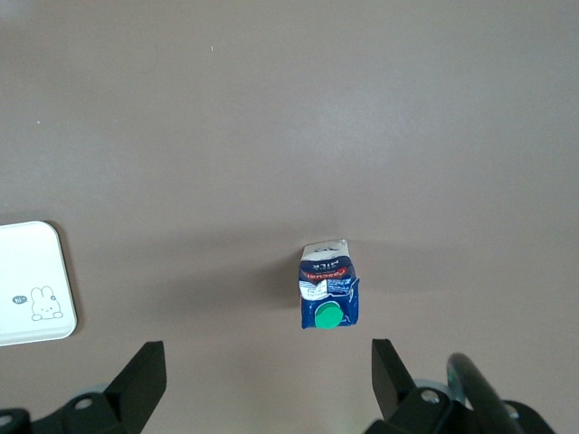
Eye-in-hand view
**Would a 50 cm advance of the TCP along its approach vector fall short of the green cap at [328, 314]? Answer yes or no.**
No

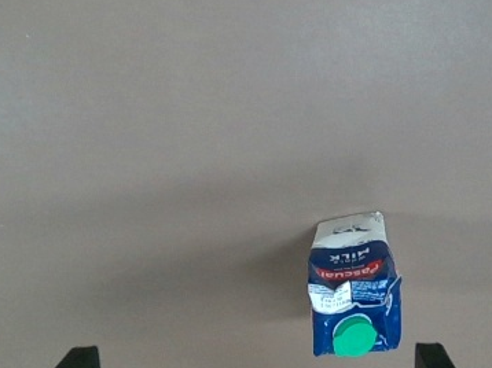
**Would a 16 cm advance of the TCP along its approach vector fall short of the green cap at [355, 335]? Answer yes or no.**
Yes

